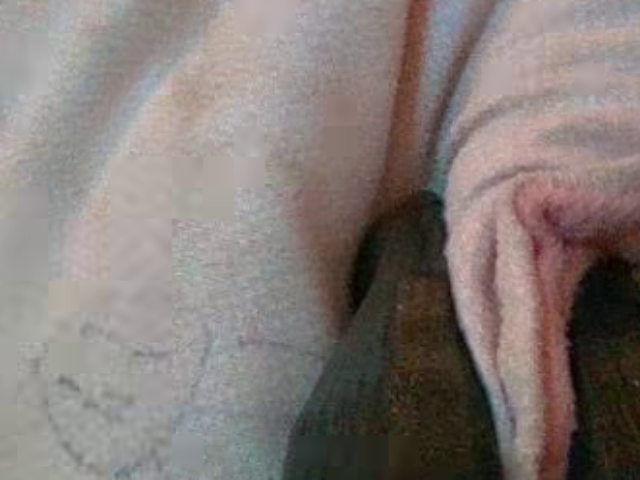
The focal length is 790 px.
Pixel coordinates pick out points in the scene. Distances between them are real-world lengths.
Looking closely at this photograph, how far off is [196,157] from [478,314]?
0.041 metres

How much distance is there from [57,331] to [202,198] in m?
0.021

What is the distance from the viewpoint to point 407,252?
0.076 m

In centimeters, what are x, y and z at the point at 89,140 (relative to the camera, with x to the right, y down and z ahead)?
(-2.9, -1.3, 10.3)

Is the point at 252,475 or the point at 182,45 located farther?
the point at 182,45

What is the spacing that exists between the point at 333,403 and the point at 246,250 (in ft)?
0.077

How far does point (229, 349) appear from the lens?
3.17 inches

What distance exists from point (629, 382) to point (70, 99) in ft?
0.255

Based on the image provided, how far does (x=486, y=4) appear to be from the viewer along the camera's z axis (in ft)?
0.317

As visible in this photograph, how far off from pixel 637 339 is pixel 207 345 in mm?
41

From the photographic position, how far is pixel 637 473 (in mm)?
58

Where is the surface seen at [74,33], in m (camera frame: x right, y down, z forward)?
(-0.033, -0.028, 0.109)

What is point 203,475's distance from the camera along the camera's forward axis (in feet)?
0.255

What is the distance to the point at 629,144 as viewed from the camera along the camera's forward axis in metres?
0.076

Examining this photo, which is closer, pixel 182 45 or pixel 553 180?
pixel 553 180

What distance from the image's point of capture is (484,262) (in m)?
0.071

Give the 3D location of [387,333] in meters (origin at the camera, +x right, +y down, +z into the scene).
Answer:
(0.006, 0.008, 0.067)

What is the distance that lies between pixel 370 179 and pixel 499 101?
0.70 inches

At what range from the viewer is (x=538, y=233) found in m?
0.071

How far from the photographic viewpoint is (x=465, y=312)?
2.64 inches
